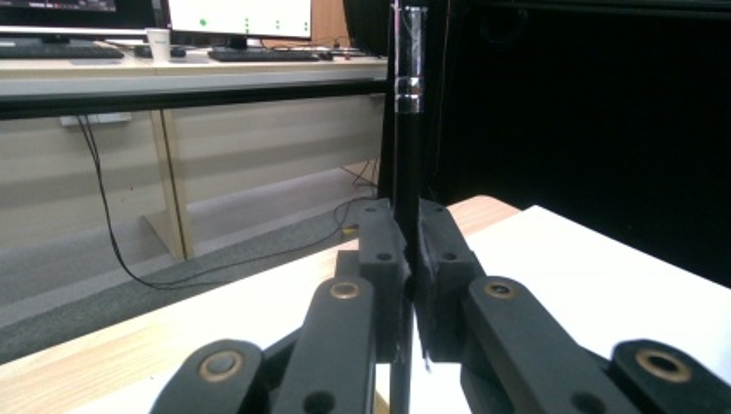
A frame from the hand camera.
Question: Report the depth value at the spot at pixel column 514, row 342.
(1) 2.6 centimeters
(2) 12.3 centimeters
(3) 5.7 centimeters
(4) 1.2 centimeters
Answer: (3) 5.7 centimeters

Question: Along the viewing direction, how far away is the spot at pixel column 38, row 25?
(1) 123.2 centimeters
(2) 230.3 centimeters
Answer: (1) 123.2 centimeters

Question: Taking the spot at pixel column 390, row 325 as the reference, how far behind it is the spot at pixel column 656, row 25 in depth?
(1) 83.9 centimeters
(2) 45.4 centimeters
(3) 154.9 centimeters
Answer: (1) 83.9 centimeters

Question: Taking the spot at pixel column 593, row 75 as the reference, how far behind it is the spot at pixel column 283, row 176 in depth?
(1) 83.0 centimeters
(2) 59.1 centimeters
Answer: (2) 59.1 centimeters

